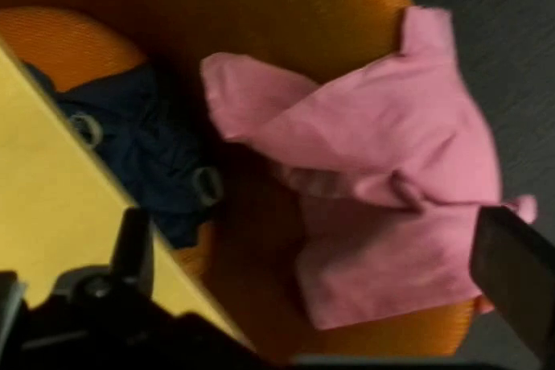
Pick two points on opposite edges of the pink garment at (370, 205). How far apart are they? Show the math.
Real size: about 18.7 cm
Edge pixels: (340, 78), (396, 314)
Size in the image = sqrt((396 - 340)^2 + (314 - 78)^2) = 243 px
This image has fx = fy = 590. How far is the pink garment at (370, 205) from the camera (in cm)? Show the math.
Distance = focal length * real size / size in the image = 590 * 18.7 / 243 = 45.4 cm
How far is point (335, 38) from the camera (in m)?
0.436
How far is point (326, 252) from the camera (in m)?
0.502
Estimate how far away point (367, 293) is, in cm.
46.4
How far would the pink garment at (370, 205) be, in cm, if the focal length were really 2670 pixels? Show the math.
Distance = focal length * real size / size in the image = 2670 * 18.7 / 243 = 205.5 cm
